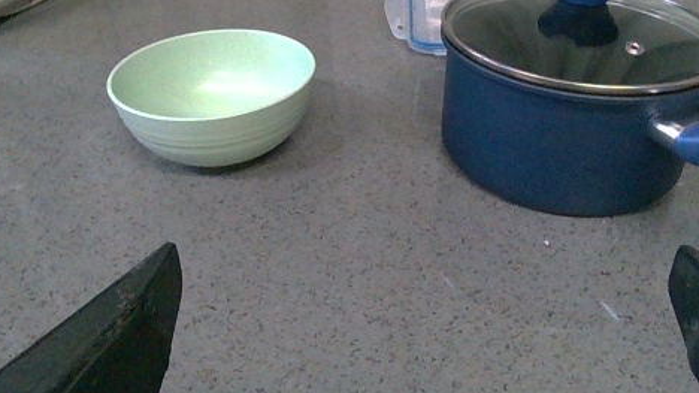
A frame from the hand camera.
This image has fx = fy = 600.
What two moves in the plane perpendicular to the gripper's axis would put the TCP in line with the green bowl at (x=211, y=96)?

In the gripper's frame, pointing the fingers straight at the green bowl at (x=211, y=96) calls for a shift of 12.3 cm to the left and 13.2 cm down.

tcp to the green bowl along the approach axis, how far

Still 31.8 cm.

